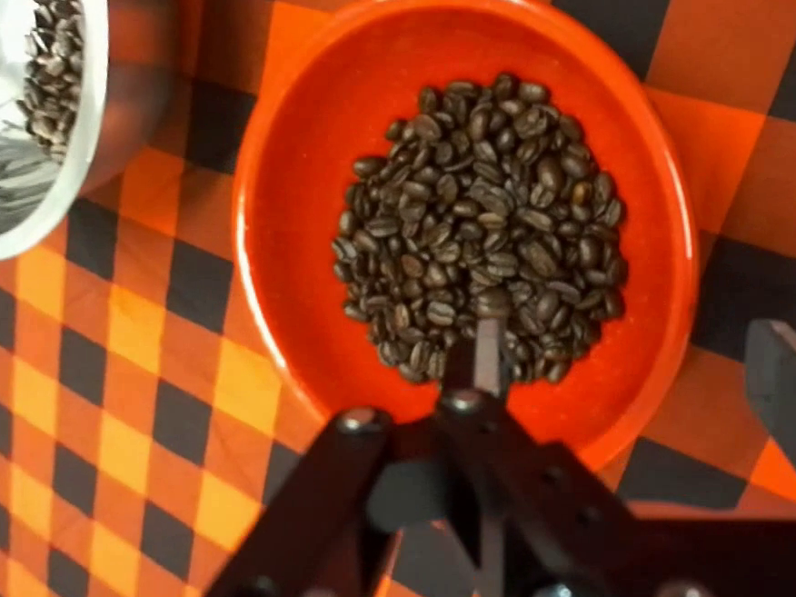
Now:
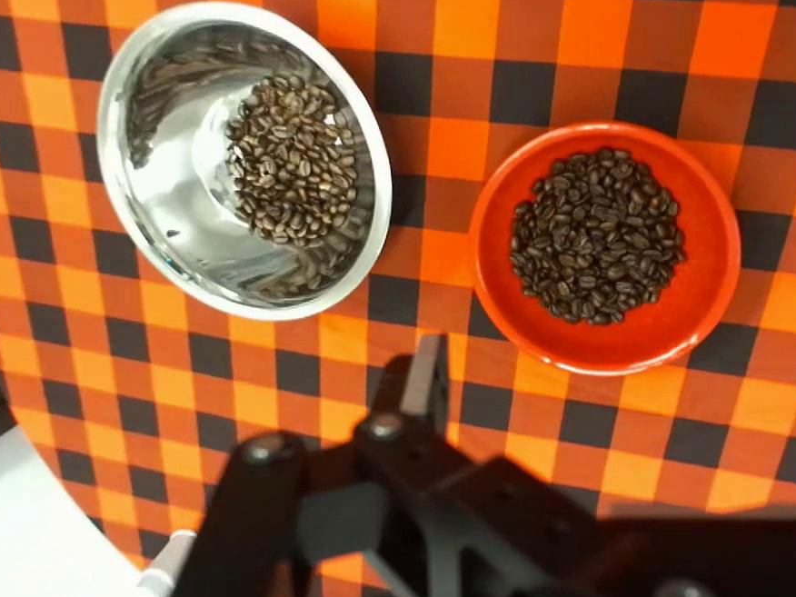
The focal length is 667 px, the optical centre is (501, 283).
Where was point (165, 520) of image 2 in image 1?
out of view
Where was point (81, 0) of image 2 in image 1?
out of view
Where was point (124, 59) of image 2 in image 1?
out of view
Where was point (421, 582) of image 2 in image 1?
on the gripper
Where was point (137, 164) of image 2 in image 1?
out of view
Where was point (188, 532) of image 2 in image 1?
out of view
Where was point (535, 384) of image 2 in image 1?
hidden
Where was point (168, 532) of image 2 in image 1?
out of view
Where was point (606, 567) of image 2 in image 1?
on the gripper
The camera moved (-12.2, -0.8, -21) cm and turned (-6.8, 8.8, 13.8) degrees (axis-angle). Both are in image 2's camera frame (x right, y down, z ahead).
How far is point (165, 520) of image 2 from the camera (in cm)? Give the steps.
Match in image 1: out of view, so can't triangulate
Estimated depth ≈ 68.6 cm
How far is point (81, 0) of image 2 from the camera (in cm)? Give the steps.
Match in image 1: out of view, so can't triangulate
Estimated depth ≈ 49.3 cm
